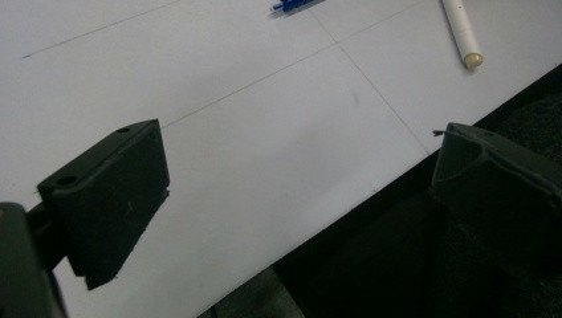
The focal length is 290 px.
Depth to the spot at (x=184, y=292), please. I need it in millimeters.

151

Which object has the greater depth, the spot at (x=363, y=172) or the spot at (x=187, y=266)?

spot at (x=363, y=172)

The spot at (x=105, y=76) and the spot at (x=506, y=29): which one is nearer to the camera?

spot at (x=105, y=76)

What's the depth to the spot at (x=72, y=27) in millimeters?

201

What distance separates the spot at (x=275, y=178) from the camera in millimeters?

178

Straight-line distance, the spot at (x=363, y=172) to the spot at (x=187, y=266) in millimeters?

119

